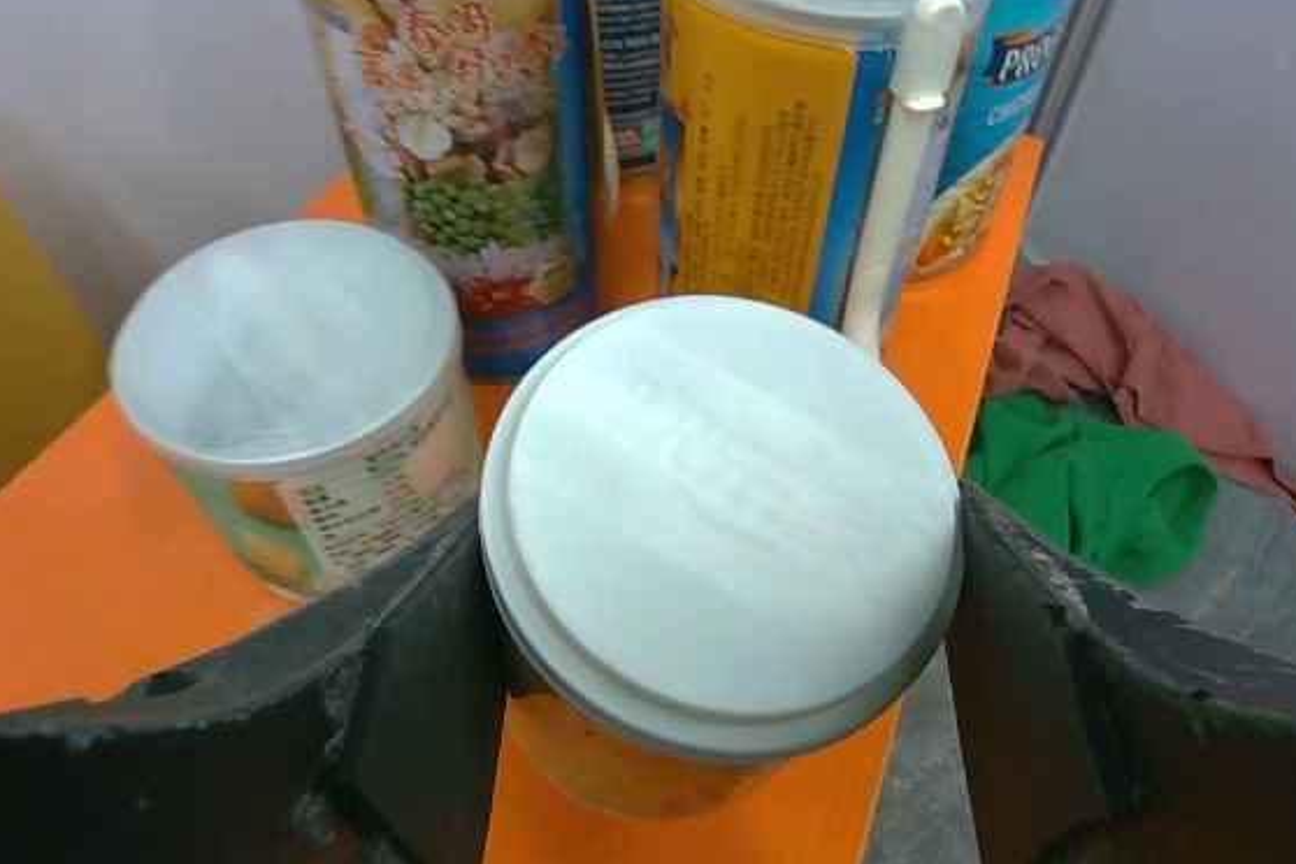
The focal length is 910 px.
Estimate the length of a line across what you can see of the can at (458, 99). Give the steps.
Physical span ≈ 6.0 cm
Endpoints: (336, 107), (596, 92)
Span in the image = √((596 − 336)² + (107 − 92)²) = 260 px
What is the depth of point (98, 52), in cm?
39.4
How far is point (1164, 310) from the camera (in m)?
0.805
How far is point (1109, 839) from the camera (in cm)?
7.5
